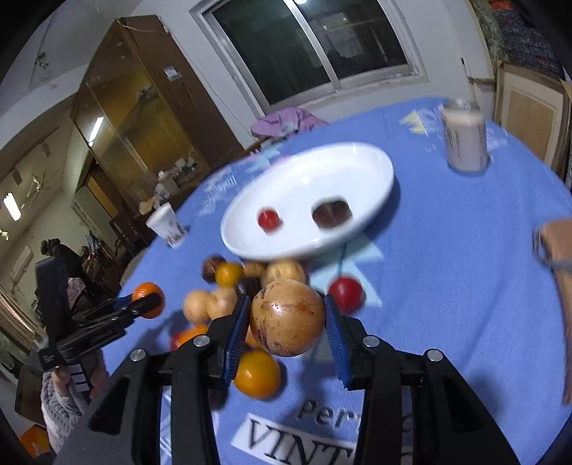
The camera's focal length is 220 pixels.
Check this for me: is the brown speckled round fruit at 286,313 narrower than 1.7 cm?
No
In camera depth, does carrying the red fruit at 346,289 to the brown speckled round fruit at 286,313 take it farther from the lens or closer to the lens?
closer
